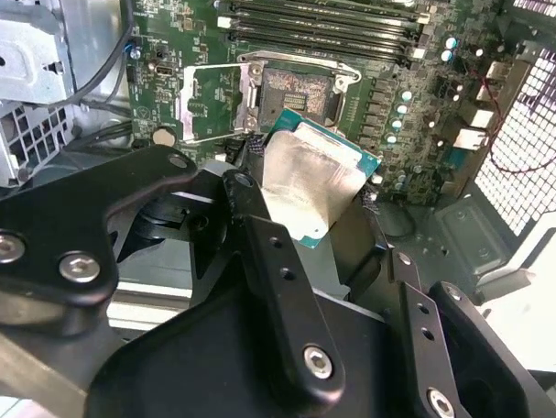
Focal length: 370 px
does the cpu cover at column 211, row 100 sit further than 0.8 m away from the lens No.
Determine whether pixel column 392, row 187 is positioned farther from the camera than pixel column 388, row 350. Yes.
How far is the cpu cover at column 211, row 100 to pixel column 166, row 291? 0.167 m.
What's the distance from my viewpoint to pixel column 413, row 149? 0.337 m.
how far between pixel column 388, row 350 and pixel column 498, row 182 0.253 m.
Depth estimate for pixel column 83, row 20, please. 0.293 m.
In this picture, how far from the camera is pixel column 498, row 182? 0.281 m.
